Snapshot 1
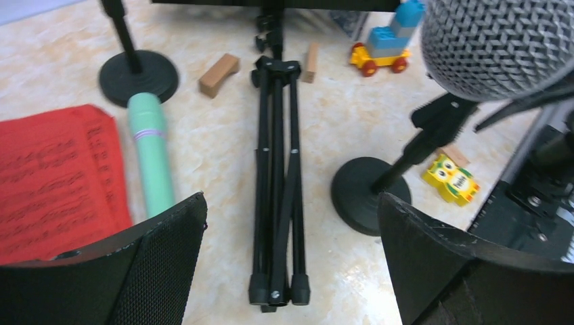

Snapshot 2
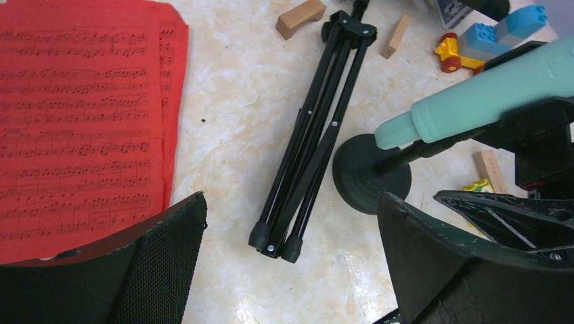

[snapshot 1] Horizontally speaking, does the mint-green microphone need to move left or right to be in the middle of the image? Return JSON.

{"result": "right"}

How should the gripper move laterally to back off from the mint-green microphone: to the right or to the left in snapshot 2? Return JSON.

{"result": "left"}

